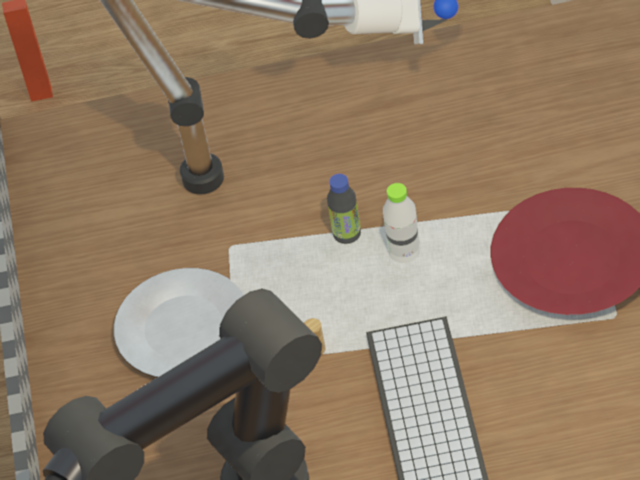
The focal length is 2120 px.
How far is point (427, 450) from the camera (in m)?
3.173
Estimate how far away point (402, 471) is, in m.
3.158
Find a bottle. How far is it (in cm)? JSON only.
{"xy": [401, 225], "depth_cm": 335.5}
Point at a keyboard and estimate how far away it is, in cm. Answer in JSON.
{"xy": [425, 402], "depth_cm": 323.3}
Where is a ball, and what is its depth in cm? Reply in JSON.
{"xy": [445, 8], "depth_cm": 335.2}
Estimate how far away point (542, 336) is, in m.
3.305
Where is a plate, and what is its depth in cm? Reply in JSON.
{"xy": [172, 317], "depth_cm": 340.5}
